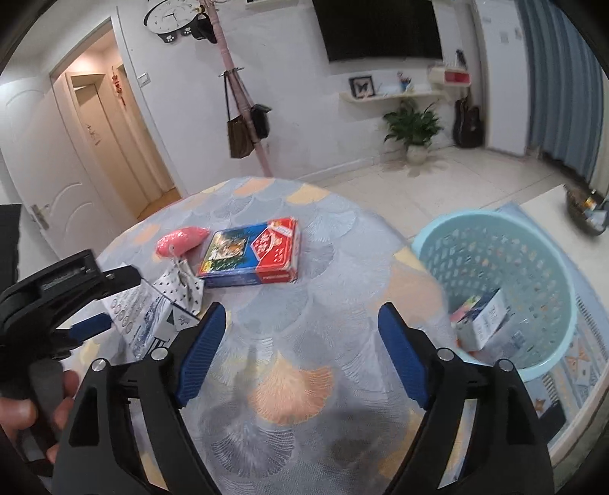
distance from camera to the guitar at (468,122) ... 162.6 cm.
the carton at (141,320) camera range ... 14.4 cm.
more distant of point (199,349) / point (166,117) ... Point (166,117).
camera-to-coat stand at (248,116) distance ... 119.1 cm.
